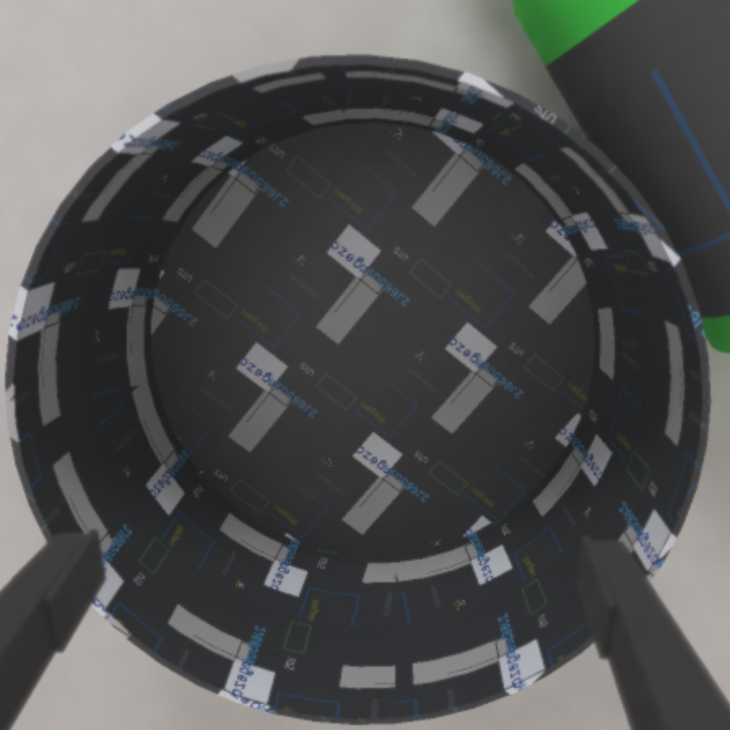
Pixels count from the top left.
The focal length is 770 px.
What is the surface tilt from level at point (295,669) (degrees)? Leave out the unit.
89

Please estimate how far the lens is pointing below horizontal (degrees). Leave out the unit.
75

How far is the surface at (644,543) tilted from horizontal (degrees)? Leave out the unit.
89

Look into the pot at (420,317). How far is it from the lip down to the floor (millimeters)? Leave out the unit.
87

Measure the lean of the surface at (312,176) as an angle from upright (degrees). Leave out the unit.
90

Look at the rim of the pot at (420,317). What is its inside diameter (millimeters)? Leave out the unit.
186

